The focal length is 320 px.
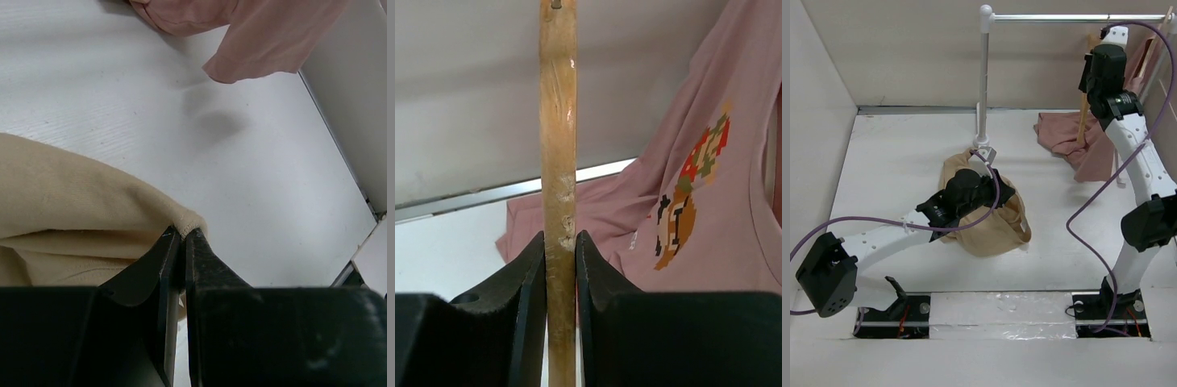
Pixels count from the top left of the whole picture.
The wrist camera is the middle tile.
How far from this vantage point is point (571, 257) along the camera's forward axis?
0.115 meters

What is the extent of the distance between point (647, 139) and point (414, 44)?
0.380 m

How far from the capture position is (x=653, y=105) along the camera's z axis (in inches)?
19.48

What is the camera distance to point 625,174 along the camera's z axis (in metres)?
0.547

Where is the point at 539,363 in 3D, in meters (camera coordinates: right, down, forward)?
(-0.015, 0.053, 0.098)

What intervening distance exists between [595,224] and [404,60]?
323 mm

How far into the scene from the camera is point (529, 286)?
3.26 inches

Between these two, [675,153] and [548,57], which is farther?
[675,153]

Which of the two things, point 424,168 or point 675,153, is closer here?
point 675,153

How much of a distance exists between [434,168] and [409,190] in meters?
0.073

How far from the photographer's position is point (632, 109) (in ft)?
1.610

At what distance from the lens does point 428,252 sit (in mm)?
496

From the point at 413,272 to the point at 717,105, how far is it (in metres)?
0.485

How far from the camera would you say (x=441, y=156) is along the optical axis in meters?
0.466

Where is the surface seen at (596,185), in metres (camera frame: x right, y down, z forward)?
(0.013, -0.013, 0.546)

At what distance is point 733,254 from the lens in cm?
22.1

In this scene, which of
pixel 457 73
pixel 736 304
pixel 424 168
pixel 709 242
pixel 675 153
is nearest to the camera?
pixel 736 304
